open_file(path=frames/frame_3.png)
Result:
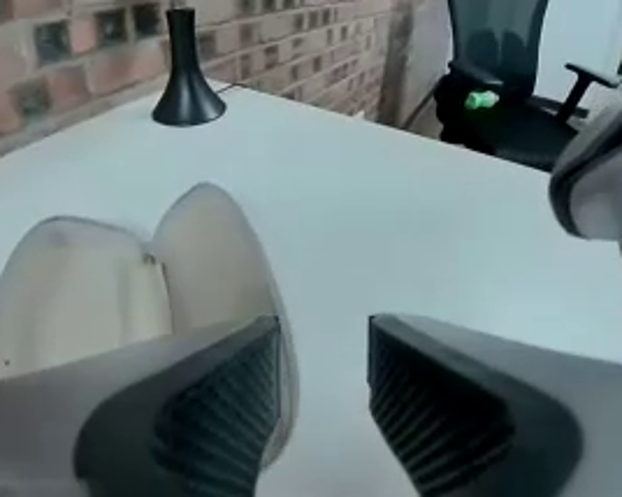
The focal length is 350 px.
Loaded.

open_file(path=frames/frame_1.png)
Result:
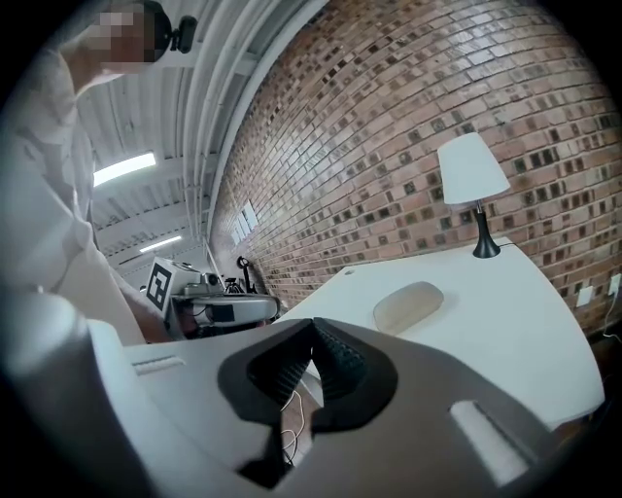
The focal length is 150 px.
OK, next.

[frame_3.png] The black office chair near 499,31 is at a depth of 1.07m.
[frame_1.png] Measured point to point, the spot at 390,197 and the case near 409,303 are 0.47m apart.
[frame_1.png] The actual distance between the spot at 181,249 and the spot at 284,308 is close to 3.96m.
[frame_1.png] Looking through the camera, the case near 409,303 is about 0.30m away.
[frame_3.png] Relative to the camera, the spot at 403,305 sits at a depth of 0.24m.
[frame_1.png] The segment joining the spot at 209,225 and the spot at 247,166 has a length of 3.13m.
